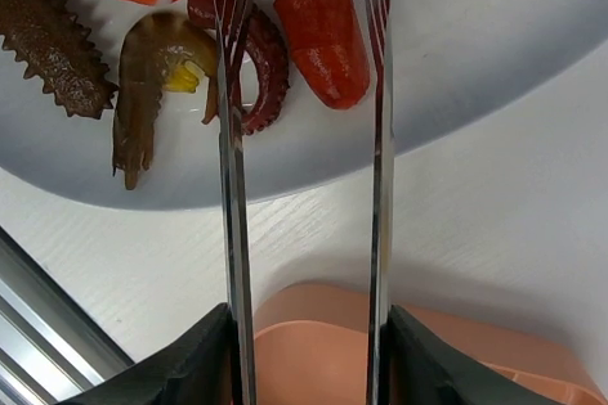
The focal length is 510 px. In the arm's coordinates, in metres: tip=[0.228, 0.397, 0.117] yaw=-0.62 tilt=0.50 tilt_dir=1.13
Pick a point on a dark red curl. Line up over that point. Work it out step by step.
Dark red curl: at (264, 61)
Spot straight below the gripper: (331, 207)
Gap right in the picture ≈ -0.025 m
Gap up in the picture ≈ 0.068 m
Picture right, in the arm's axes = (cos(yaw), sin(yaw)) = (cos(-0.62), sin(-0.62)) = (0.814, -0.581)
Picture up, in the arm's axes = (-sin(yaw), cos(yaw)) = (0.581, 0.814)
Move = gap right · picture right + gap up · picture up = -0.025 · (0.814, -0.581) + 0.068 · (0.581, 0.814) = (0.019, 0.070) m
Target = tip + move = (0.228, 0.397) + (0.019, 0.070) = (0.247, 0.467) m
Distance to move = √(0.019² + 0.070²) = 0.073 m
Lined up before the move (within 0.02 m)? 0.073 ≥ 0.02, so no
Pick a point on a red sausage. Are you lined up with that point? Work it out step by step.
Red sausage: at (316, 9)
Spot straight below the gripper: (331, 207)
Gap right in the picture ≈ -0.003 m
Gap up in the picture ≈ 0.086 m
Picture right, in the arm's axes = (cos(yaw), sin(yaw)) = (cos(-0.62), sin(-0.62)) = (0.814, -0.581)
Picture up, in the arm's axes = (-sin(yaw), cos(yaw)) = (0.581, 0.814)
Move = gap right · picture right + gap up · picture up = -0.003 · (0.814, -0.581) + 0.086 · (0.581, 0.814) = (0.048, 0.072) m
Target = tip + move = (0.228, 0.397) + (0.048, 0.072) = (0.276, 0.469) m
Distance to move = √(0.048² + 0.072²) = 0.087 m
Lined up (within 0.02 m)? 0.087 ≥ 0.02, so no
